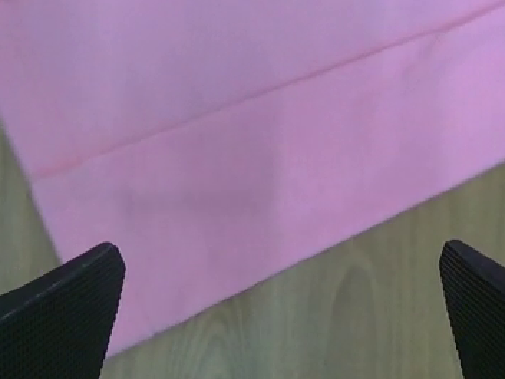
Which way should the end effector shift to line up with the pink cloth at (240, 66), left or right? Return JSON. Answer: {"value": "left"}
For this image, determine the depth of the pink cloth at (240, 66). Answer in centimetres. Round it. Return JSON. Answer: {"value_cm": 26}
